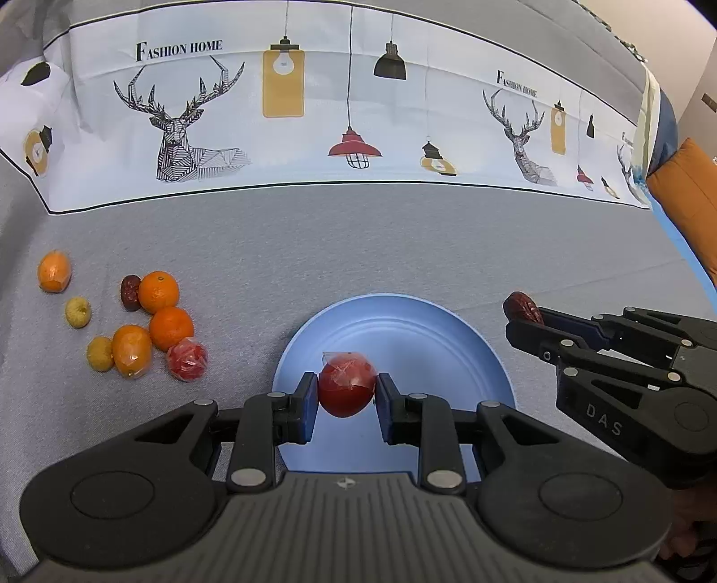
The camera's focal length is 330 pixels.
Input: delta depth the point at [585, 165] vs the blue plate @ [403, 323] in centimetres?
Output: 36.3 cm
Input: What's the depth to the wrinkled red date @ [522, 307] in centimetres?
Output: 18.9 cm
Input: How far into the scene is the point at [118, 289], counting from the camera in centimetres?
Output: 25.9 cm
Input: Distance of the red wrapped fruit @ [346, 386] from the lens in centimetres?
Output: 14.2 cm
